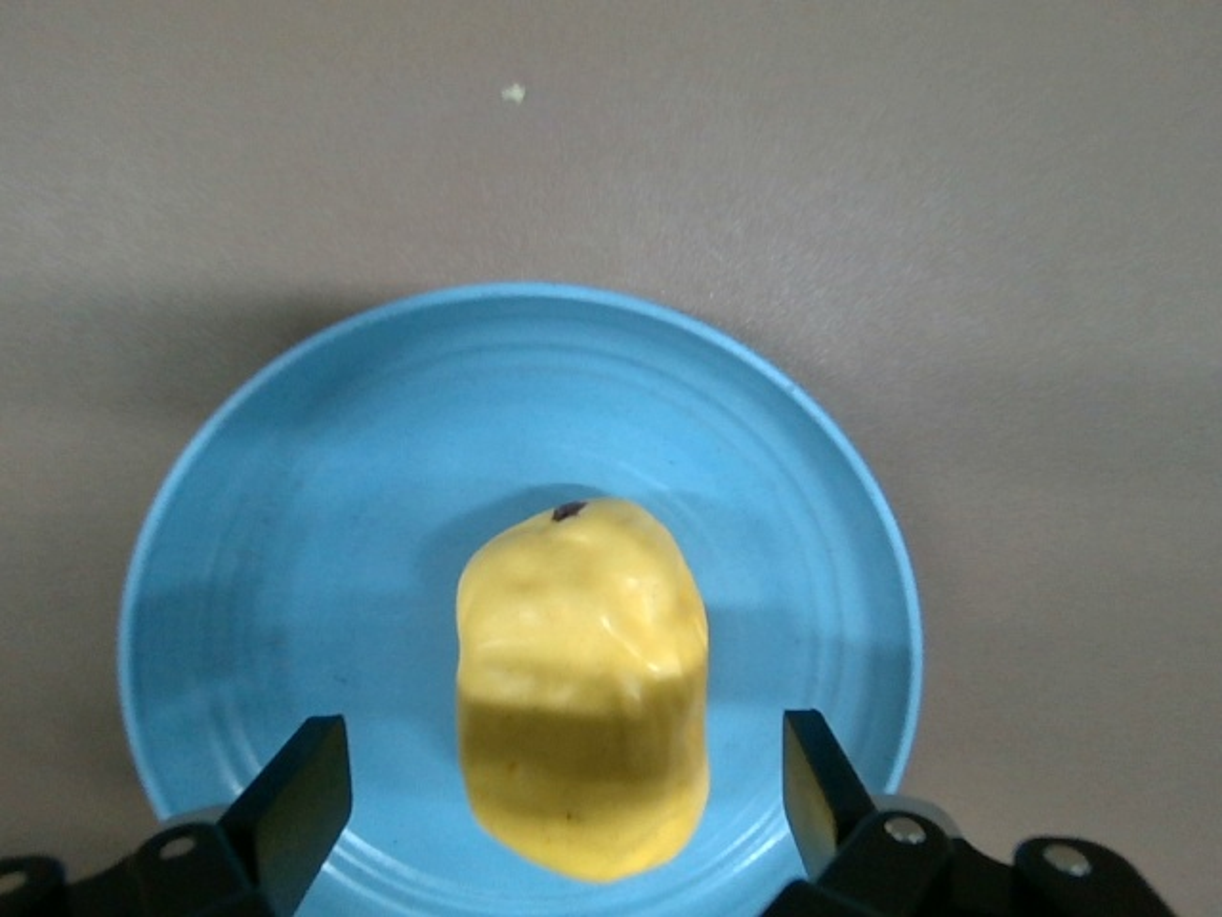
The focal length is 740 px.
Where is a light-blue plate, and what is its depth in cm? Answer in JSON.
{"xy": [312, 533], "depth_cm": 18.6}
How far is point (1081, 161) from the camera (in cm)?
18.5
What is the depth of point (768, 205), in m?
0.184
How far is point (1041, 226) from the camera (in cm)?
18.7
